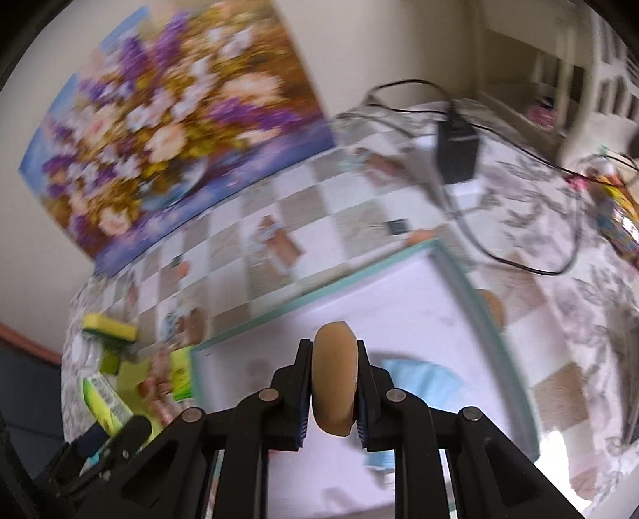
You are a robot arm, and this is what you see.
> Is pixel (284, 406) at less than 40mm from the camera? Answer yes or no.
No
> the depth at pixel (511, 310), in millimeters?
191mm
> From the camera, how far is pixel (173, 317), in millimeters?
323mm
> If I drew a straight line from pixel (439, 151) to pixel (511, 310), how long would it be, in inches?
7.1in
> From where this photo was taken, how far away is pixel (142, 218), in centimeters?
39.4cm
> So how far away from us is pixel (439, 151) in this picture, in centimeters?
23.3cm
